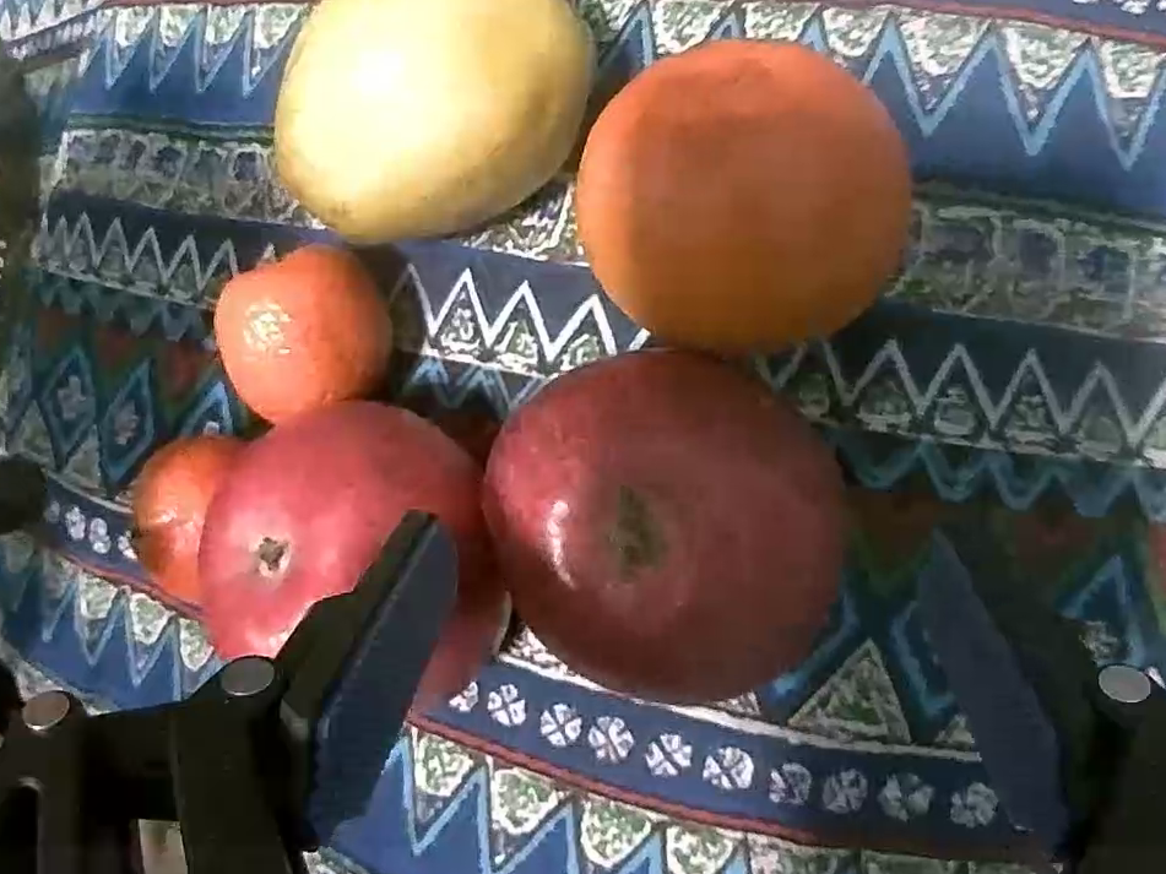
Q: Which is closest to the camera between the dull red apple @ [663, 513] and the big yellow-green fruit @ [432, 97]?
(A) the big yellow-green fruit
(B) the dull red apple
A: (B) the dull red apple
Q: How wide is the dull red apple @ [663, 513], so I know how far to open the claw?
(A) 6.1 centimetres
(B) 10.6 centimetres
A: (A) 6.1 centimetres
Q: how far is it the big yellow-green fruit @ [432, 97] to the dull red apple @ [663, 513]
(A) 5.3 centimetres
(B) 3.0 centimetres
(C) 1.7 centimetres
(D) 9.3 centimetres
A: (D) 9.3 centimetres
Q: So how far away from us is the orange @ [746, 180] in this picture?
(A) 20.3 centimetres
(B) 51.1 centimetres
(C) 32.2 centimetres
(D) 12.8 centimetres
A: (D) 12.8 centimetres
Q: How far should the jaws open to grab the orange @ [746, 180]?
(A) 3.3 centimetres
(B) 0.9 centimetres
(C) 1.7 centimetres
(D) 6.5 centimetres
A: (D) 6.5 centimetres
